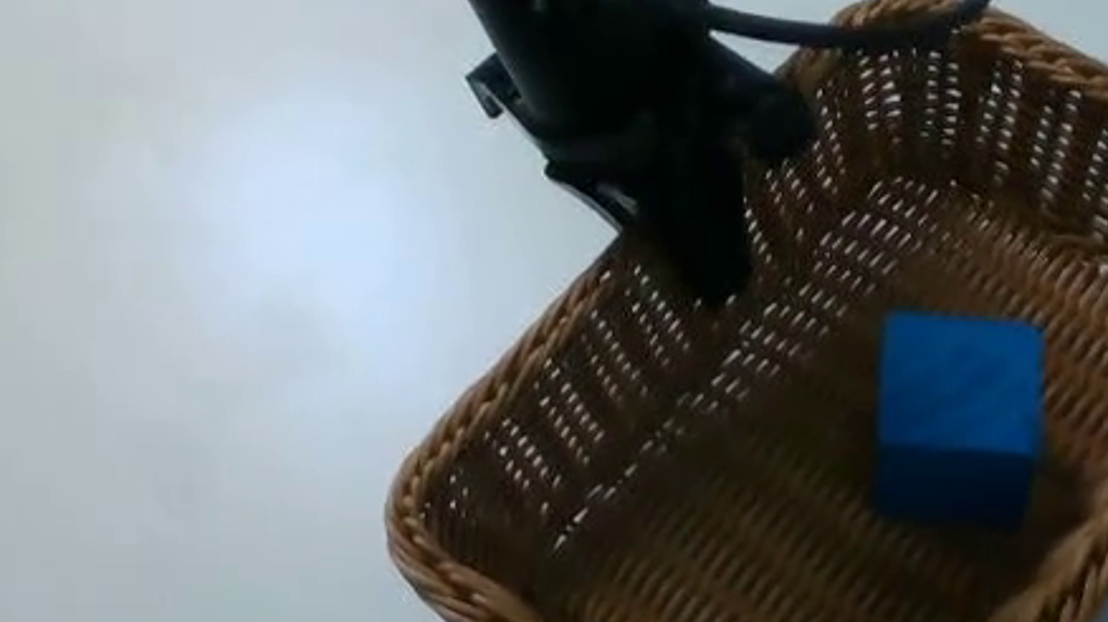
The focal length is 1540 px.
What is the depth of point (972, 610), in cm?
51.2
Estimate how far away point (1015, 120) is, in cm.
57.8
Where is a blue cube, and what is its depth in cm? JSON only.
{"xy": [962, 378], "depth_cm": 50.0}
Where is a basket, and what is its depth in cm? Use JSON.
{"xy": [636, 504], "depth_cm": 55.3}
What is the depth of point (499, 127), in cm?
69.4
